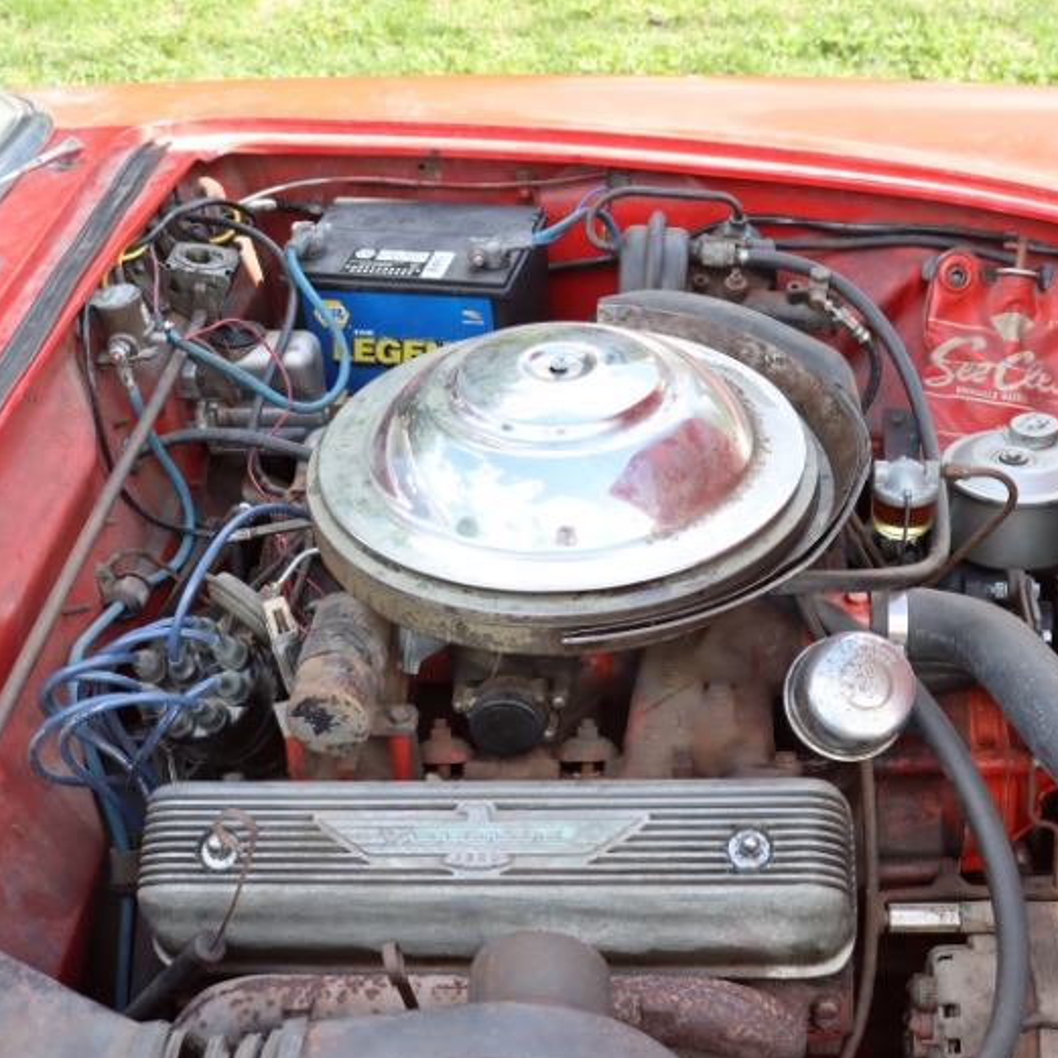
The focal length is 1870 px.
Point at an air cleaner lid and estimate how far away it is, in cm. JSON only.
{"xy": [563, 459], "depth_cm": 133.3}
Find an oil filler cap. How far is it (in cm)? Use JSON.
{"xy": [849, 695], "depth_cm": 126.4}
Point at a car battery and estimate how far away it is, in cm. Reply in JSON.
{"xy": [423, 277], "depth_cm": 182.5}
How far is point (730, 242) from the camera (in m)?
1.84
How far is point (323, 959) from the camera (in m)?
1.31
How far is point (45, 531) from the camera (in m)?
1.49
